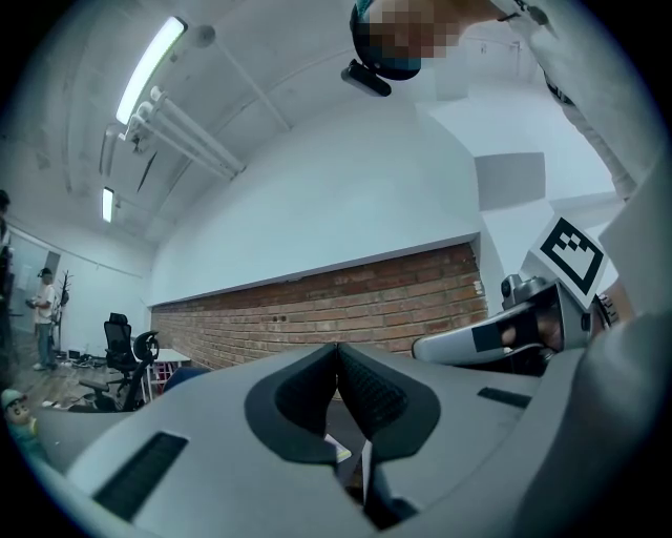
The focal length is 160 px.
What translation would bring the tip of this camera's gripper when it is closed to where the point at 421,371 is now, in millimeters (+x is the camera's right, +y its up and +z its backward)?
(33, 2, 46)

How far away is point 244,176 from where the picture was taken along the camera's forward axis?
1553 millimetres

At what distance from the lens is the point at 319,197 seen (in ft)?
3.151

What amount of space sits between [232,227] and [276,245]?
0.679 m

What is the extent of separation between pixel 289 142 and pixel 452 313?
2.016 meters

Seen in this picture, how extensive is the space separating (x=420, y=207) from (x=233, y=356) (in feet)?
5.405

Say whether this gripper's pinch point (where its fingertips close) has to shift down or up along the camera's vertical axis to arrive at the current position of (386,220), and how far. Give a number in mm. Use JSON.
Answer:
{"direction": "up", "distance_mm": 280}

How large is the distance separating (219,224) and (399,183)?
1694 millimetres

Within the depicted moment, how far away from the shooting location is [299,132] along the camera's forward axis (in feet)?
4.589

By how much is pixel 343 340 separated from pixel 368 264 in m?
0.435

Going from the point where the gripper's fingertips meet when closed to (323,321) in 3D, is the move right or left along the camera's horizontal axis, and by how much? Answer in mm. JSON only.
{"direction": "left", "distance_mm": 80}

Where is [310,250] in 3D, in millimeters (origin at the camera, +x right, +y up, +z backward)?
(-146, 85, -864)

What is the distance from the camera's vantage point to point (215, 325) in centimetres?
123.6

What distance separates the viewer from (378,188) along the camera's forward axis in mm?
817

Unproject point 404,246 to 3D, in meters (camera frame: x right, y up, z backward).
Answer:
(0.306, 0.088, -0.679)

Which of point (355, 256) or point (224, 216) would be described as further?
point (224, 216)

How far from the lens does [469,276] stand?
665 mm

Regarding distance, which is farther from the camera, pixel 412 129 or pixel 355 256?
pixel 412 129

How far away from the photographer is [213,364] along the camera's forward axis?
1.131m

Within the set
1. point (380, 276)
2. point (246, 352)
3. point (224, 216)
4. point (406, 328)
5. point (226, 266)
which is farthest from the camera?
point (224, 216)

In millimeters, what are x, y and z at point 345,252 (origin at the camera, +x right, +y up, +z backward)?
(45, 66, -779)

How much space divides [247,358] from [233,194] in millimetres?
1640

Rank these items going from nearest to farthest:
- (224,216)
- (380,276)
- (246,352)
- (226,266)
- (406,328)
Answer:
(406,328) → (380,276) → (246,352) → (226,266) → (224,216)

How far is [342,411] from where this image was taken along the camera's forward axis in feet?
1.888

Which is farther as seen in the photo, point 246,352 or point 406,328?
point 246,352

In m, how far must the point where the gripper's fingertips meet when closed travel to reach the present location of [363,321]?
0.728

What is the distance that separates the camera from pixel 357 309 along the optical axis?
81.6cm
